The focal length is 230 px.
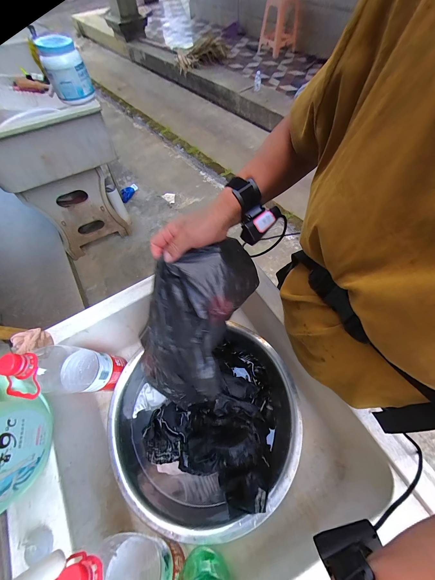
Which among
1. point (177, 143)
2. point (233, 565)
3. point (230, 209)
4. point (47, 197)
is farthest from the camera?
point (177, 143)

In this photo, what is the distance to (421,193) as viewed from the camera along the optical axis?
158 millimetres

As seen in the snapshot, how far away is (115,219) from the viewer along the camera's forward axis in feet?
4.98

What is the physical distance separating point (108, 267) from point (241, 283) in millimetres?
1455

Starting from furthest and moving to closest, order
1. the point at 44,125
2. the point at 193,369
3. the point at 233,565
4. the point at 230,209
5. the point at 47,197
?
the point at 47,197, the point at 44,125, the point at 233,565, the point at 230,209, the point at 193,369

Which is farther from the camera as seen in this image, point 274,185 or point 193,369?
point 274,185

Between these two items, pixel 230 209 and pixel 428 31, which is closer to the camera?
pixel 428 31

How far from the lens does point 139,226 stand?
1668 millimetres

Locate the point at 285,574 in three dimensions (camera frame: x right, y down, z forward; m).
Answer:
(0.105, 0.441, 0.356)

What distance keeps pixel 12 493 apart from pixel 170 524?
266 millimetres

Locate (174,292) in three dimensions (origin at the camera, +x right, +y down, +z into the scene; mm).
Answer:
(-58, 4, 306)

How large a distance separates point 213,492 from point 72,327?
0.47 meters

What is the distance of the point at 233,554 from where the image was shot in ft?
1.44

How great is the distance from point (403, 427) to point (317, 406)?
278 millimetres

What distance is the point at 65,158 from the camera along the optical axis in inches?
45.04

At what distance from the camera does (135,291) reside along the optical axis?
21.35 inches

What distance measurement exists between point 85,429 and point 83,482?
0.345ft

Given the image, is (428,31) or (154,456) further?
(154,456)

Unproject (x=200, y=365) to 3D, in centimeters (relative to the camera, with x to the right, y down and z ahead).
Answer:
(-2.2, 9.6, 29.2)

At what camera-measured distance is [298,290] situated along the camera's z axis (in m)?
0.32

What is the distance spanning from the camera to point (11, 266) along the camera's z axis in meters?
1.53

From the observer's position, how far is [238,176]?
13.34 inches

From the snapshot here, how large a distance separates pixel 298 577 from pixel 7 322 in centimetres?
166.6
